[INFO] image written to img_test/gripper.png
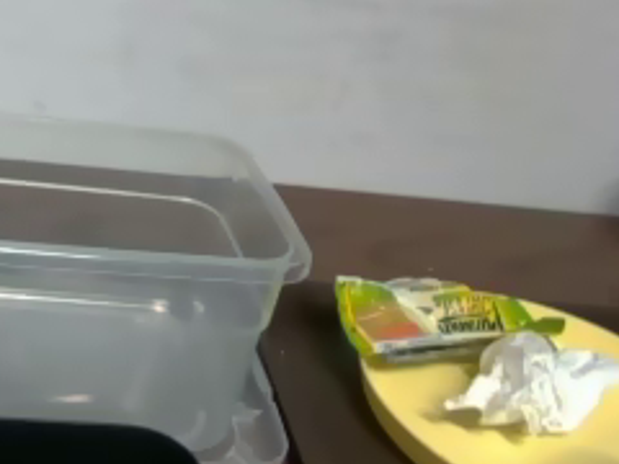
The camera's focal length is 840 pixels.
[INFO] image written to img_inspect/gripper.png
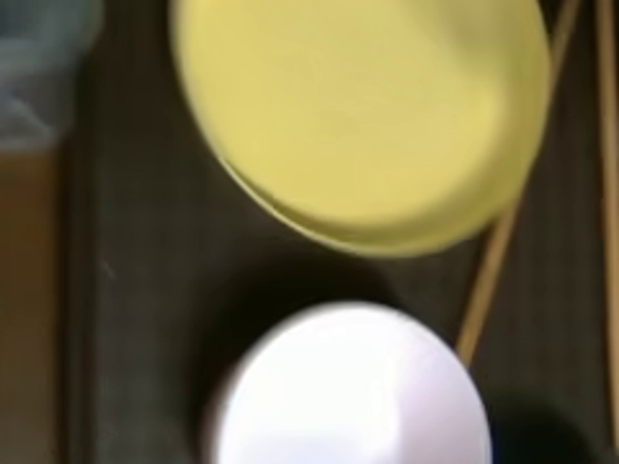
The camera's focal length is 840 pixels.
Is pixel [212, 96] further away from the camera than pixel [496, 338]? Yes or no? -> No
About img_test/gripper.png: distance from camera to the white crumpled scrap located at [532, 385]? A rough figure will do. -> 429 millimetres
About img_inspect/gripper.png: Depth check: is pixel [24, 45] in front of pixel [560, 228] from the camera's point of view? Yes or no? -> Yes
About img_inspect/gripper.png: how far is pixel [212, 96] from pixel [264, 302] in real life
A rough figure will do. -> 93 millimetres
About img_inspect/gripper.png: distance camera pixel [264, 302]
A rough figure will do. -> 373 millimetres
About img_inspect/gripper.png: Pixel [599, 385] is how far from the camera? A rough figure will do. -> 455 millimetres
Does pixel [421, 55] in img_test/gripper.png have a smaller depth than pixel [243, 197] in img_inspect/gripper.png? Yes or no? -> No
